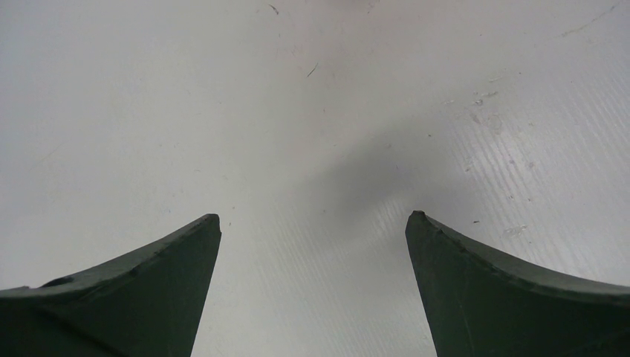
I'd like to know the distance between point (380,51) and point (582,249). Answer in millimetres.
Approximately 197 millimeters.
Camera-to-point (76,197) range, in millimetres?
Its depth is about 396 millimeters.
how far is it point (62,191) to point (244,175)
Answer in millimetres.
274 millimeters
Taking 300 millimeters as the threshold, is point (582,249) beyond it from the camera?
no
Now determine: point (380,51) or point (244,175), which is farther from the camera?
The farther one is point (244,175).
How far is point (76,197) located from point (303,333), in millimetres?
About 324 millimeters, straight-line.
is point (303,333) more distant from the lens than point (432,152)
yes
